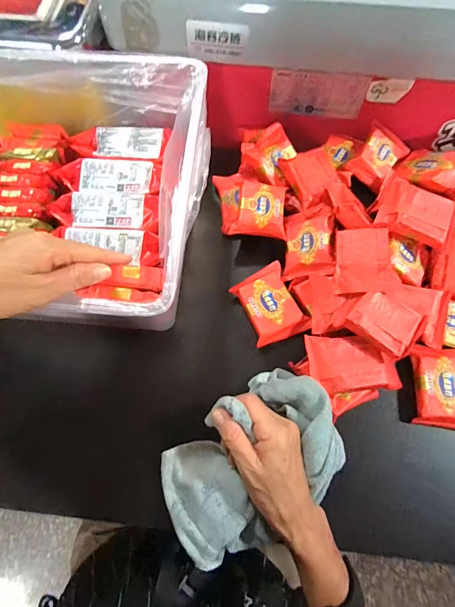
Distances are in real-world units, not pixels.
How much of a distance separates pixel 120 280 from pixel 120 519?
0.948 feet

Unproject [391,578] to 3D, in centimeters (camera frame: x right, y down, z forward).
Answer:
(45.0, 75.4, 93.4)

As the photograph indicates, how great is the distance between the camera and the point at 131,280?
313 mm

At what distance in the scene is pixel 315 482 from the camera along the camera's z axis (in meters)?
0.329

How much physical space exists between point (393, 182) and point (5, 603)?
52.38 inches

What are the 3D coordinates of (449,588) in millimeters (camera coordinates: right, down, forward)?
(602, 773, 922)

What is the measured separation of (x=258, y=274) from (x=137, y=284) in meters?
0.165

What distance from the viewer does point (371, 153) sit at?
1.505ft

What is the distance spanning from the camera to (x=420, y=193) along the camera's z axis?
404mm

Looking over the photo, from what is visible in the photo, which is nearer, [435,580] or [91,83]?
[91,83]

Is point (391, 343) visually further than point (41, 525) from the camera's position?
No

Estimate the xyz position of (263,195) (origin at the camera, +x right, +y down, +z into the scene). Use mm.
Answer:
(45, -138, 435)

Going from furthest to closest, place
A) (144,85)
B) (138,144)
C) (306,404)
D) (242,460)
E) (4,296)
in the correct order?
(138,144), (144,85), (306,404), (242,460), (4,296)

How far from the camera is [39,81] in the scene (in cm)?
40.9

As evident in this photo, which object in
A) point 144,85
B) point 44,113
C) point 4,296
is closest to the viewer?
point 4,296

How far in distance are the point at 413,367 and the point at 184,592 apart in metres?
0.340

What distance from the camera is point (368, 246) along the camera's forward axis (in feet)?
1.241

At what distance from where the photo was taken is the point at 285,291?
411 mm

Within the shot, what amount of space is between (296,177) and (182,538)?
0.426m

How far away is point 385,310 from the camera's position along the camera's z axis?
1.195ft

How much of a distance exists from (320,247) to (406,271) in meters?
0.105

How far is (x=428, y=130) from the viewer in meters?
0.486

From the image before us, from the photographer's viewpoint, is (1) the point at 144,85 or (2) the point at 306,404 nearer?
(2) the point at 306,404
